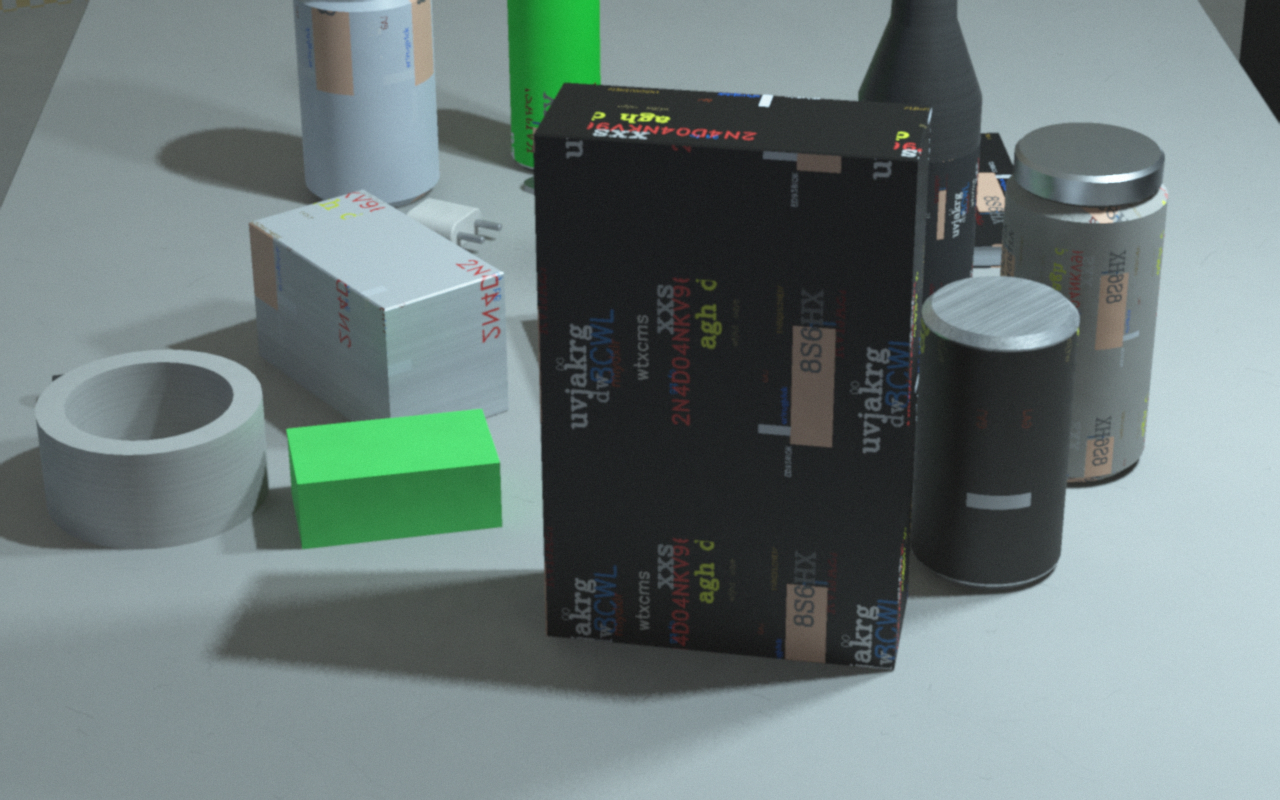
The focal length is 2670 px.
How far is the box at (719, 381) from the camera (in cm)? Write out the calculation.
Actual span: about 23.3 cm
Edges: (706, 651), (733, 93)
Span in pixels = sqrt((733 - 706)^2 + (651 - 93)^2) = 559 px
Distance = focal length * actual span / span in pixels = 2670 * 23.3 / 559 = 111.3 cm
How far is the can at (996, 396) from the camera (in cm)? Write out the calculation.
Actual span: about 13.4 cm
Edges: (987, 588), (1002, 276)
Span in pixels = sqrt((1002 - 987)^2 + (588 - 276)^2) = 312 px
Distance = focal length * actual span / span in pixels = 2670 * 13.4 / 312 = 114.7 cm
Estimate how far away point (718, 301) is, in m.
1.032
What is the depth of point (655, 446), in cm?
106.7
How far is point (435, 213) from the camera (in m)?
1.466
